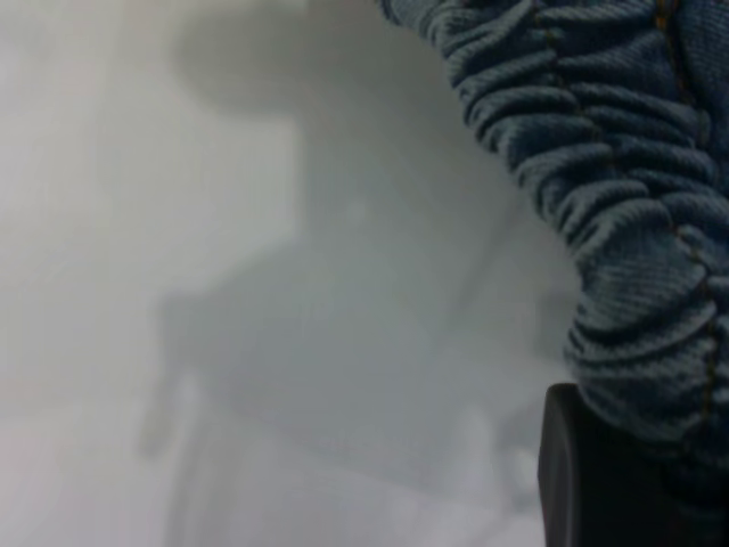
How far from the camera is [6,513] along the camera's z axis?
24.2 centimetres

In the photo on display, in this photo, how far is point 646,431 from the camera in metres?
0.111

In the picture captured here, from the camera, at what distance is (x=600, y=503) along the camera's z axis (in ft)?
0.291

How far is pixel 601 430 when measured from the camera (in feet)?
0.358

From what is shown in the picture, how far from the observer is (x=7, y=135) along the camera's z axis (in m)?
0.209

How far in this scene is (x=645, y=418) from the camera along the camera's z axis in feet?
0.363

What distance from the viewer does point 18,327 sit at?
225mm

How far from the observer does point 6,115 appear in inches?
8.16

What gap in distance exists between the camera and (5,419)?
232mm
